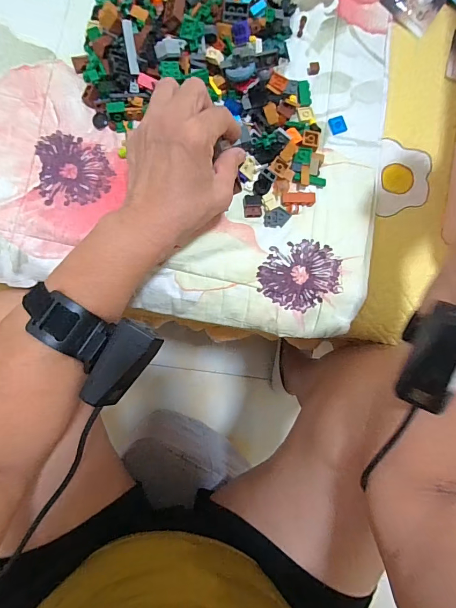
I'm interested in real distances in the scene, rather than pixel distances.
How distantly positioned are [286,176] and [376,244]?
0.117m

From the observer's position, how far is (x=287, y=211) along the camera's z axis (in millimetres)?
356

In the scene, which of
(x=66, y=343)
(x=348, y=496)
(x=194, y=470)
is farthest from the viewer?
(x=194, y=470)

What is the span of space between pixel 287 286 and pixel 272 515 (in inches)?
10.15

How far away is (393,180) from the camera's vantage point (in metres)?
0.377

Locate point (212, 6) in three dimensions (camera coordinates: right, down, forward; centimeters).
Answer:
(-1.4, -27.9, 35.1)

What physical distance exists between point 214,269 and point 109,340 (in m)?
0.126

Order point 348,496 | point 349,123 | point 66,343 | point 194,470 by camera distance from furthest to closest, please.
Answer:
point 194,470 → point 349,123 → point 348,496 → point 66,343

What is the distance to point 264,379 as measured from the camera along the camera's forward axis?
80.4 cm

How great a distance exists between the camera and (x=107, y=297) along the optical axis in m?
0.270

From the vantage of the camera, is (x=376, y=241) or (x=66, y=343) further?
(x=376, y=241)

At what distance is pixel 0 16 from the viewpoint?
0.347 metres

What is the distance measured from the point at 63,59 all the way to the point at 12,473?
0.362 m

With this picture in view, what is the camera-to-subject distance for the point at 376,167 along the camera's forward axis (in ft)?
1.225

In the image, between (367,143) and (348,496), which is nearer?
(348,496)

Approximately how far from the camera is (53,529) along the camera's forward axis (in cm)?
33.6

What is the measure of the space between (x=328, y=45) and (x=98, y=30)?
0.738 feet

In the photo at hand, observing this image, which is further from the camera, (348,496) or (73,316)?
(348,496)

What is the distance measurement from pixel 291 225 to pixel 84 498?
13.86 inches

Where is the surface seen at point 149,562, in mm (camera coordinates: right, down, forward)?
(-77, 255, 346)

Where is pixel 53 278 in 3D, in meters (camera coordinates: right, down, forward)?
(-0.130, -0.018, 0.270)

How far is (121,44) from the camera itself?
34.0 centimetres

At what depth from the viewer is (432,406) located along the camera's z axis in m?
0.229
